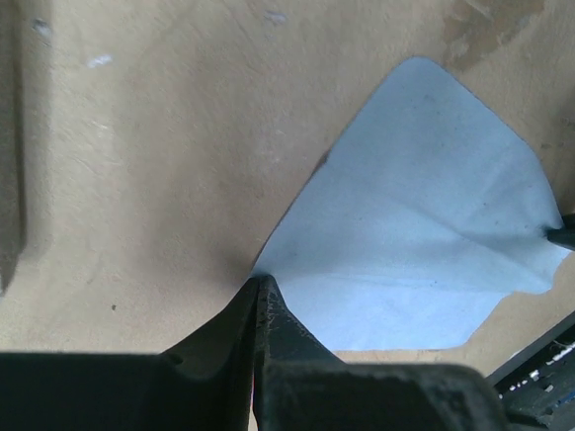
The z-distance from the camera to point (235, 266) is 14 cm.
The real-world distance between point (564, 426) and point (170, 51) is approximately 41 cm.
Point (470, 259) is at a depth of 17 cm.
